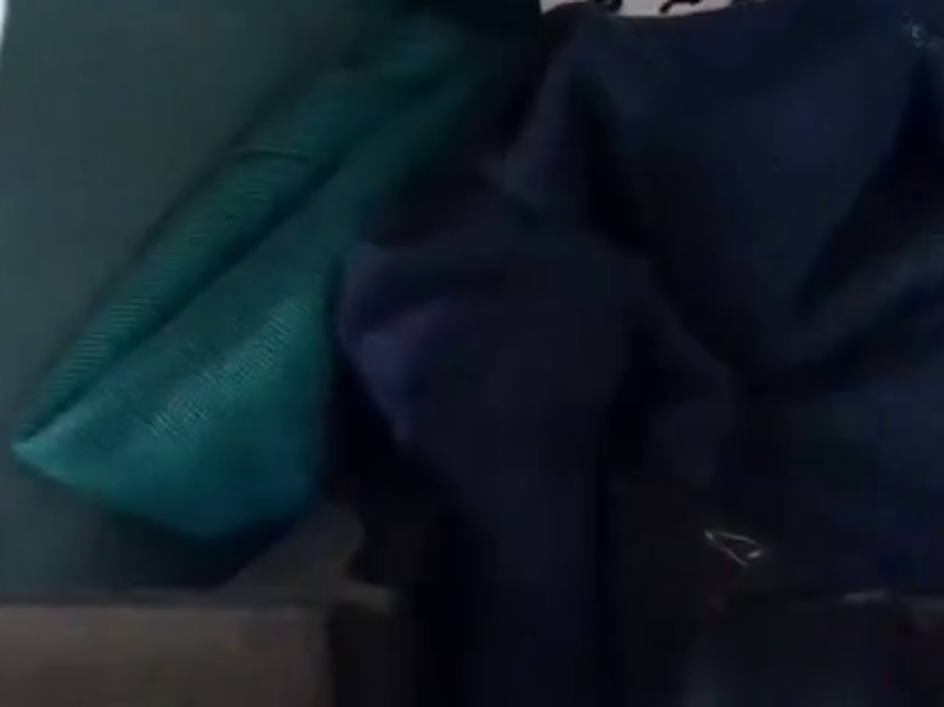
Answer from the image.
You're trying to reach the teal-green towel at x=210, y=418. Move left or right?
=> left
